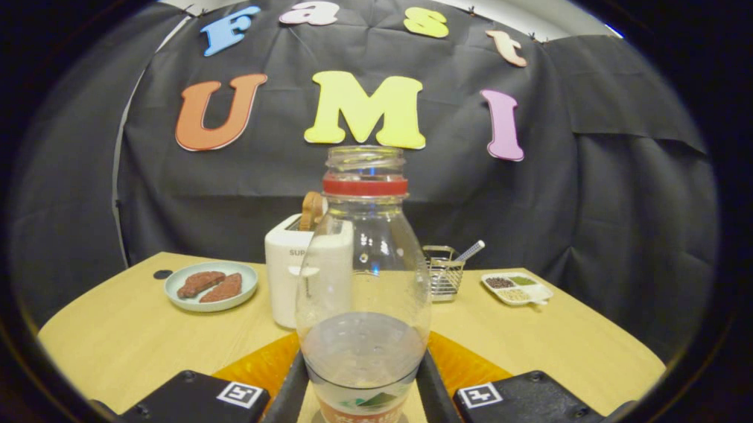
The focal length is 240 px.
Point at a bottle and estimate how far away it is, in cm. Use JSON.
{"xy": [364, 297], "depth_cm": 8.5}
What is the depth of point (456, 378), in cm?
8.2
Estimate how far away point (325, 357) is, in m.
0.090
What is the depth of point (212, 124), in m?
0.568
